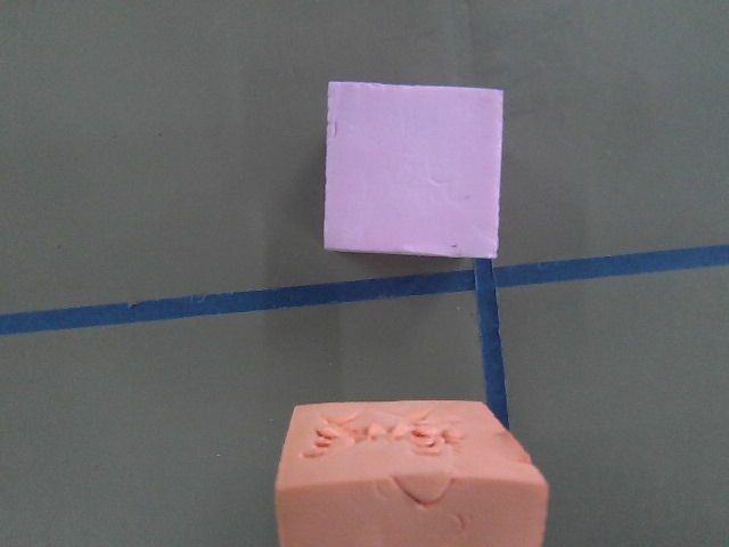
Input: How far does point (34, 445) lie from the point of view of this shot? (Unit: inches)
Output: around 9.8 inches
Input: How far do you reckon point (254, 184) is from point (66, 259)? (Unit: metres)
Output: around 0.094 metres
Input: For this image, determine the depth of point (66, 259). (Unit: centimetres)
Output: around 24.5 centimetres
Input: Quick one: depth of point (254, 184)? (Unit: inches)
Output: around 9.7 inches
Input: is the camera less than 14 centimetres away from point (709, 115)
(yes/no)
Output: no
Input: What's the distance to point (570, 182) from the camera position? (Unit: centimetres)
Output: around 24.7 centimetres
